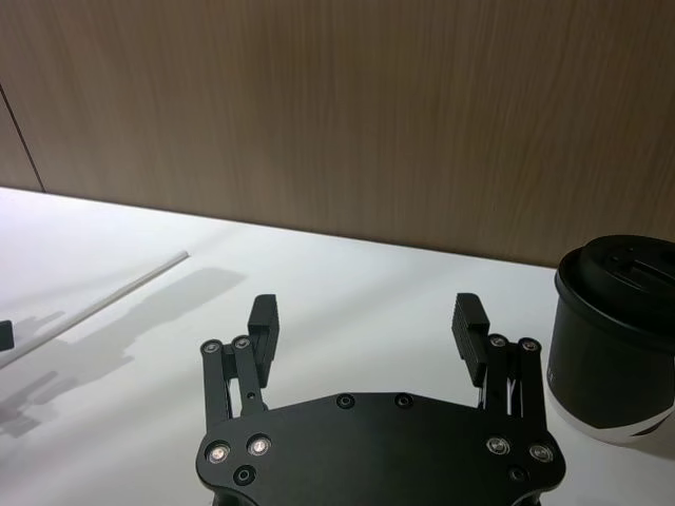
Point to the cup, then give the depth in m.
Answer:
(617, 328), 0.199 m

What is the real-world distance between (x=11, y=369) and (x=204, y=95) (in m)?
0.299

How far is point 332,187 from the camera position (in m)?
0.432

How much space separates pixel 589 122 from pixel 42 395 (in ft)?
1.503

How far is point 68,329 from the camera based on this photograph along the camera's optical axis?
34.8cm

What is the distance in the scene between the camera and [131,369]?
30.9 centimetres

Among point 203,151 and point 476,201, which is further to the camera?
point 203,151

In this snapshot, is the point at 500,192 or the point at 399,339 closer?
the point at 399,339

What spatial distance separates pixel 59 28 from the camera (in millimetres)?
449

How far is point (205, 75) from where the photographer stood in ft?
1.371

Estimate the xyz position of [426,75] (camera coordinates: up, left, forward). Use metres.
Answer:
(0.151, -0.074, 0.351)

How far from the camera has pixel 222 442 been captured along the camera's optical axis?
0.113 metres

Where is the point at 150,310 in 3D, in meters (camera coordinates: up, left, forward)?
(-0.051, 0.168, 0.366)

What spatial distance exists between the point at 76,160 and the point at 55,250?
5.85 inches

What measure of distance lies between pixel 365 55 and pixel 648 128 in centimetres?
23.3

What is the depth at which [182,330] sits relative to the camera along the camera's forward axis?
350mm

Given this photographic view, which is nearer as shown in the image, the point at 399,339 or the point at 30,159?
the point at 399,339

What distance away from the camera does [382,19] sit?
0.341 metres
